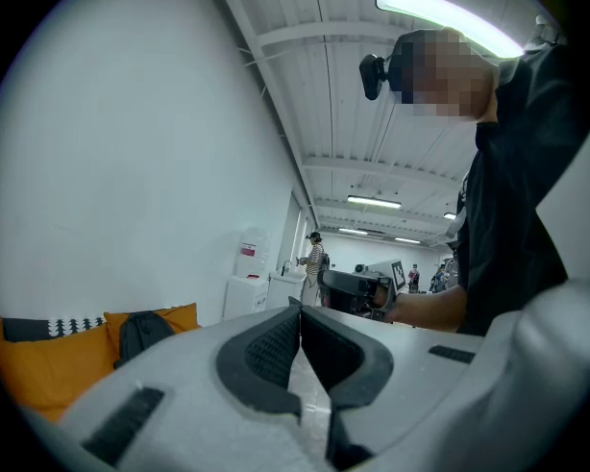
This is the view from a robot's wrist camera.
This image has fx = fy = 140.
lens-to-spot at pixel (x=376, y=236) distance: 4.29 metres.
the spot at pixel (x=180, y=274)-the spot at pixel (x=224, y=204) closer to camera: The spot at pixel (x=180, y=274).
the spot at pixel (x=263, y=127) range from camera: 1.33 metres.
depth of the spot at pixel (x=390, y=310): 0.23 metres.
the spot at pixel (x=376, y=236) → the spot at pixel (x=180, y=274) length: 4.85 metres.
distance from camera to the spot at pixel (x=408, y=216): 3.16 metres.
